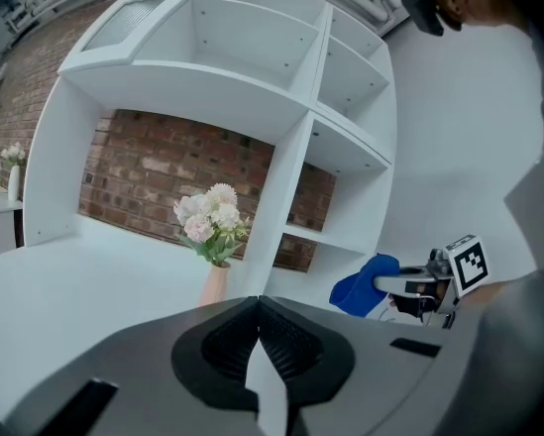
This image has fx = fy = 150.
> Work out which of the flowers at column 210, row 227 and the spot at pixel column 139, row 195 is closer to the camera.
the flowers at column 210, row 227
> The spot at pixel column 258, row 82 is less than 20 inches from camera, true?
yes
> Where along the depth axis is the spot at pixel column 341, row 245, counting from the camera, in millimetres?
322 millimetres
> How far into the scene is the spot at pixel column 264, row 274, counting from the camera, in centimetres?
28.6 centimetres
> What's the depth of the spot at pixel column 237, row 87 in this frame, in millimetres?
255 millimetres
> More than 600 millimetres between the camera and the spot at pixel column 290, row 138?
no
